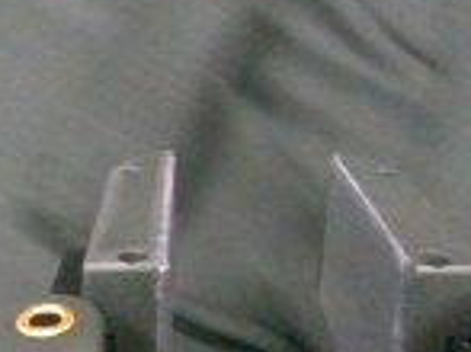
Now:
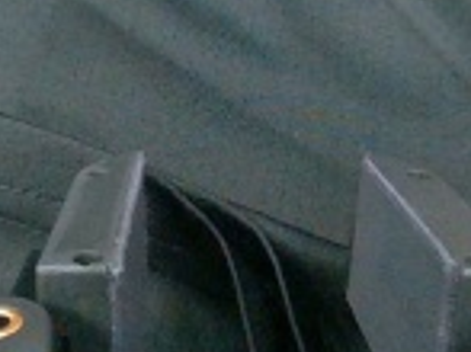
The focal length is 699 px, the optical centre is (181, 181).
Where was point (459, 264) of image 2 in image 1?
moved
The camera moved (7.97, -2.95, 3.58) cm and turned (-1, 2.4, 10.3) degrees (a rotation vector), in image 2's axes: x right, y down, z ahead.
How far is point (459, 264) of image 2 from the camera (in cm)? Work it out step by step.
Match in image 1: it moved, so can't triangulate
Depth by eye ≈ 7.2 cm
